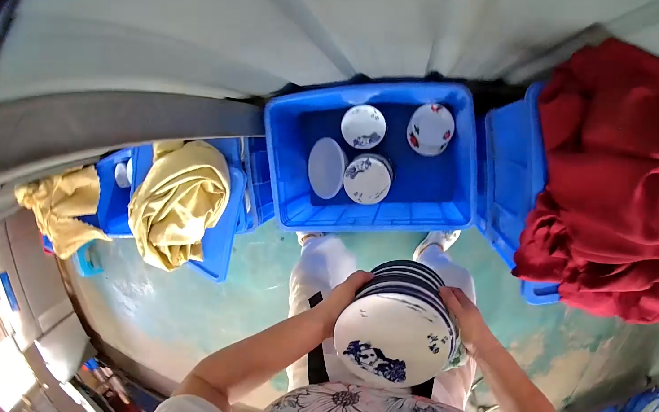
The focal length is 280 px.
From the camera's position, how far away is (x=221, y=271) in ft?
2.978

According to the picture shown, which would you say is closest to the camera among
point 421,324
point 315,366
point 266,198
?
point 421,324

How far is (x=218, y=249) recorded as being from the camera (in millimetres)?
910

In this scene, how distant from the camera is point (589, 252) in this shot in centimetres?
31.5

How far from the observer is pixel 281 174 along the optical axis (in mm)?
889

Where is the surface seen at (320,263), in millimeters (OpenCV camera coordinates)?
(-30, 183, 869)

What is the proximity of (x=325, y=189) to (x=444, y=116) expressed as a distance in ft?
1.661

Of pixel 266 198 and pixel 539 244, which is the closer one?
pixel 539 244

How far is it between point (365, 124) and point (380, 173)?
0.189 meters

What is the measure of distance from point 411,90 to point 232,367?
87.5 cm

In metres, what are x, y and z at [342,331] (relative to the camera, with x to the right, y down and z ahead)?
(0.015, 0.165, 0.338)

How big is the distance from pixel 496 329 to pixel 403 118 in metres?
1.053

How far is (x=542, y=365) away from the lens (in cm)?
100.4

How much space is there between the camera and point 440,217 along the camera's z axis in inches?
32.50

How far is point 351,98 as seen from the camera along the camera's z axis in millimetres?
872

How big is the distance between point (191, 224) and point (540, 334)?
162.5 centimetres

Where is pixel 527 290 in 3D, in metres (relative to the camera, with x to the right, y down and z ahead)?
(0.381, 0.155, 0.414)

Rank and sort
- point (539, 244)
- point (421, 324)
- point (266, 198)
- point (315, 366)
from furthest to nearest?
point (266, 198) > point (539, 244) > point (315, 366) > point (421, 324)

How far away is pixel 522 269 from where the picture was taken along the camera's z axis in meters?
0.410

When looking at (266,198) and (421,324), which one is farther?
(266,198)

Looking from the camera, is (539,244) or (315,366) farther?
(539,244)

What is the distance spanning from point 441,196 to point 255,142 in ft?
2.212

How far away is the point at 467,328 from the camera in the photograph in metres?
0.309
